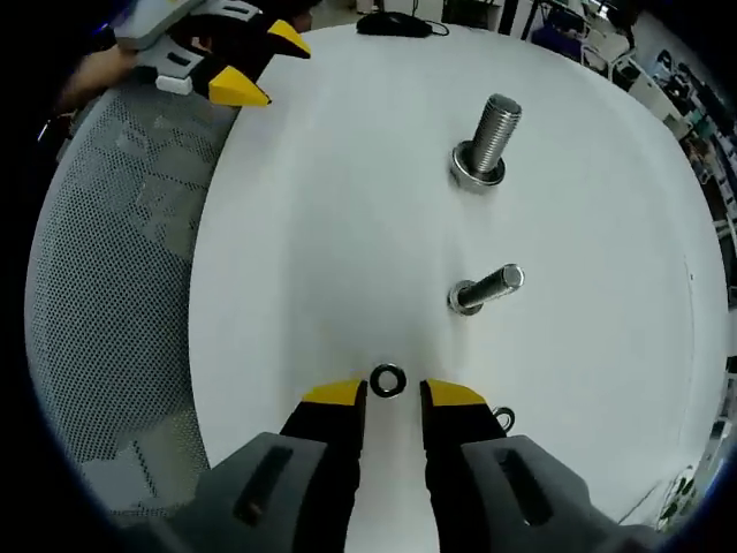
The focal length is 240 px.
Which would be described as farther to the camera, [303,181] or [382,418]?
[303,181]

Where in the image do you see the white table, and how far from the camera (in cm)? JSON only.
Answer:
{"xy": [347, 230], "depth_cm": 14.7}

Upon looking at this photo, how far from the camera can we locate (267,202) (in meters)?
0.154

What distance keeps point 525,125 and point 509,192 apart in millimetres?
101

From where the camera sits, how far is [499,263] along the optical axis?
0.142 m

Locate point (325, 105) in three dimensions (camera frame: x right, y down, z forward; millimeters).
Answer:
(-52, -156, 178)

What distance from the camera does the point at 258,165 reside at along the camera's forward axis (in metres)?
0.163

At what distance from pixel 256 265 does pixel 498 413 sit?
0.592 feet

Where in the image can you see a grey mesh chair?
(109, 300)

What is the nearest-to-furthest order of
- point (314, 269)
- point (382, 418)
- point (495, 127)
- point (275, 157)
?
point (495, 127) → point (382, 418) → point (314, 269) → point (275, 157)

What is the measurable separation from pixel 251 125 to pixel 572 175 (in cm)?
31.0

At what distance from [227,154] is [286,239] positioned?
12.0 centimetres

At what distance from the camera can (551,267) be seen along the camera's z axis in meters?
0.140

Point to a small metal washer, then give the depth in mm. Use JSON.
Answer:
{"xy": [386, 381], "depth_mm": 127}

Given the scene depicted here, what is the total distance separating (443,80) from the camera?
18.8 centimetres

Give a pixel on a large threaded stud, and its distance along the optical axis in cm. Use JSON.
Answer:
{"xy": [493, 130], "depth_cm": 10.2}

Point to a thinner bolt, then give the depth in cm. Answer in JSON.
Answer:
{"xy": [485, 289], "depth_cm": 9.6}

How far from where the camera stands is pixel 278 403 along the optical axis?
0.123m

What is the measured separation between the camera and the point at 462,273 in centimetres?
14.0

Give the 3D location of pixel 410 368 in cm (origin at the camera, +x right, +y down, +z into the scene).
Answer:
(1.6, 5.2, 12.8)

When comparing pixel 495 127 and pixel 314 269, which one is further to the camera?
pixel 314 269

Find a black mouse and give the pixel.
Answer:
(392,21)

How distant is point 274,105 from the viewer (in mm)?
183
